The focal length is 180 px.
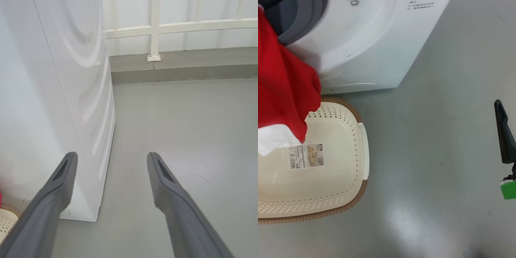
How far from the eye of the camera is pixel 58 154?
238mm

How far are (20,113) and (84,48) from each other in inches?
7.82

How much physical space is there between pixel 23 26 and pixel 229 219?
50.9 centimetres

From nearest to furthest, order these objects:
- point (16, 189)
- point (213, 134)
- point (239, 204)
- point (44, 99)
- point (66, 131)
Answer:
point (44, 99) → point (66, 131) → point (16, 189) → point (239, 204) → point (213, 134)

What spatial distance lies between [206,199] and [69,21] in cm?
47.6

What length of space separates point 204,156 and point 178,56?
2.207 ft

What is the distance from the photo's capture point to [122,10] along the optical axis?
920 mm

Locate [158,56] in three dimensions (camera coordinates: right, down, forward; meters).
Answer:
(0.156, -0.389, 0.998)

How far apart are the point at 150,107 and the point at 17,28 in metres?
0.672

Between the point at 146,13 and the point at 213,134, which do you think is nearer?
the point at 213,134

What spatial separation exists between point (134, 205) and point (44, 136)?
318 millimetres

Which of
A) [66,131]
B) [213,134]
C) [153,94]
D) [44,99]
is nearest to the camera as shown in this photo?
[44,99]

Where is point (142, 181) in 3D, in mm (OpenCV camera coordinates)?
(39, 151, 497)

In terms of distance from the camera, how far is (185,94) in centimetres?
85.7

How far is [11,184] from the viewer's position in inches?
11.80

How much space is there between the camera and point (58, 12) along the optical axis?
22.7 cm

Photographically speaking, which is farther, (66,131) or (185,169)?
(185,169)

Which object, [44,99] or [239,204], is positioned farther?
[239,204]

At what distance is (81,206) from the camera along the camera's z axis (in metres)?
0.340

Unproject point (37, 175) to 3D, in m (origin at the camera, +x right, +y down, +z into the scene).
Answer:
(-0.154, 0.078, 0.274)

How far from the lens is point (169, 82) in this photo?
96.7 cm

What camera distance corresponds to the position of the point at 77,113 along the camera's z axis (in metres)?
0.286

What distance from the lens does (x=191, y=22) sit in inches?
37.22
